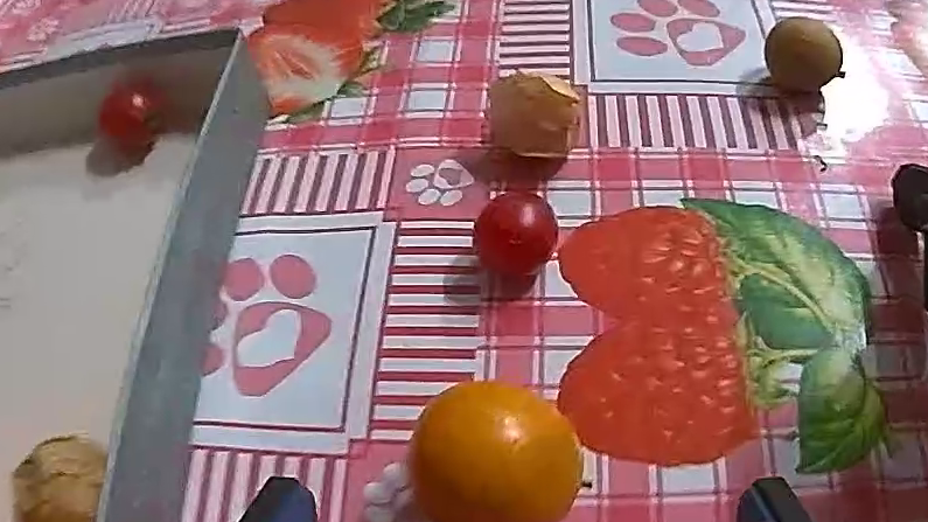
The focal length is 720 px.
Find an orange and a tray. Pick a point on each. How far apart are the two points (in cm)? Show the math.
Orange: at (496, 459), depth ~ 13.3 cm
Tray: at (164, 342), depth ~ 15.6 cm
Offset in the image plane ~ 8.3 cm
Depth offset = 15.6 - 13.3 = 2.3 cm
Straight-line distance = sqrt(offset in the image plane**2 + depth offset**2) = sqrt(8.3**2 + 2.3**2) = 8.6 cm
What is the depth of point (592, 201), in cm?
20.3
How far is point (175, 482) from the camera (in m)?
0.16
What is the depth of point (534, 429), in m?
0.14
